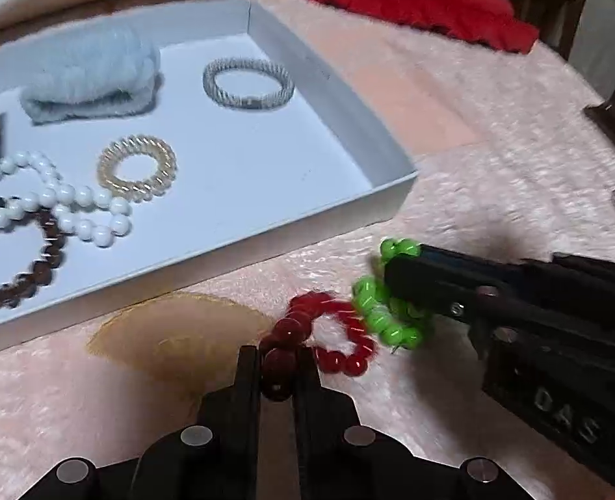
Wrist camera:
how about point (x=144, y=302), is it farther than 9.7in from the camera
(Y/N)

N.

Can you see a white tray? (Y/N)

Y.

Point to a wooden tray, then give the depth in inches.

Wooden tray not visible.

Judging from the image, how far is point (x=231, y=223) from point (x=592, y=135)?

15.6in.

